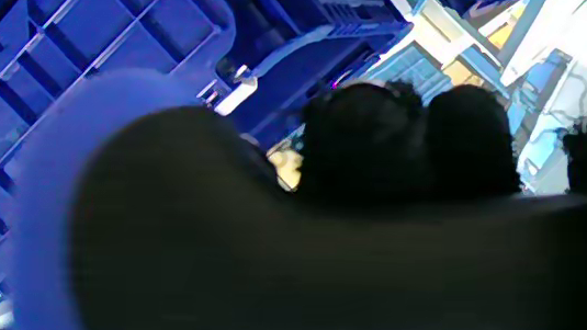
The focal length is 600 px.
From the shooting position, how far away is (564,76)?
0.717 m

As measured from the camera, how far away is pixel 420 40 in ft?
2.234

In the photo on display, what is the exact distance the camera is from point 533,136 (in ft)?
2.175

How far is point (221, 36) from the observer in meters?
0.292

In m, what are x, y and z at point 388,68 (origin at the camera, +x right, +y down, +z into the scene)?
(0.106, -0.107, 0.655)

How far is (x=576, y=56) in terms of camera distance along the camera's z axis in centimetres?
73.5

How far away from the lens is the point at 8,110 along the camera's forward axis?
13.77 inches

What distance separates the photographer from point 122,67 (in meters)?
0.316

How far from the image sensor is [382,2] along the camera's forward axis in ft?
1.384

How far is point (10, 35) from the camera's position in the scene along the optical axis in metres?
0.331
